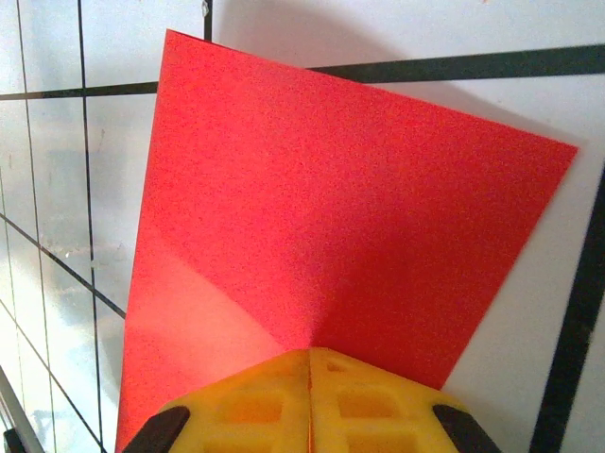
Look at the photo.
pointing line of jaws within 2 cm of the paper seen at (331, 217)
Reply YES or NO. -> NO
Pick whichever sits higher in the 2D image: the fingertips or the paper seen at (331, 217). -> the paper seen at (331, 217)
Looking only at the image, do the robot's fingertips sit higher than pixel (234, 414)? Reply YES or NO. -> YES
